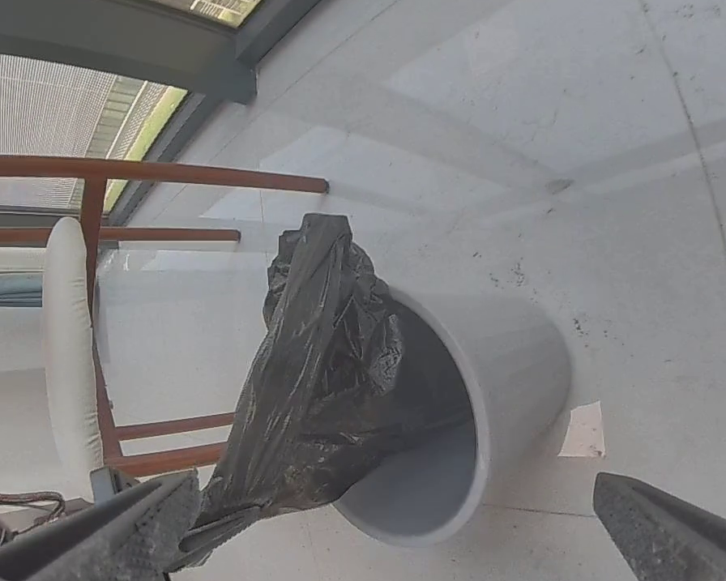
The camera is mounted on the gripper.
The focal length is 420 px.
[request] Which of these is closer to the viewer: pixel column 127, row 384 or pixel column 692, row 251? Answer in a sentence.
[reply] Pixel column 692, row 251 is the nearer one.
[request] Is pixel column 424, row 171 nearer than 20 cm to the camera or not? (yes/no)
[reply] No.
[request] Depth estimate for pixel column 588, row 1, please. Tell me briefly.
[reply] About 38.4 cm from the camera.
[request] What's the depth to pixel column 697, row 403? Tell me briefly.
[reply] Roughly 33.8 cm.
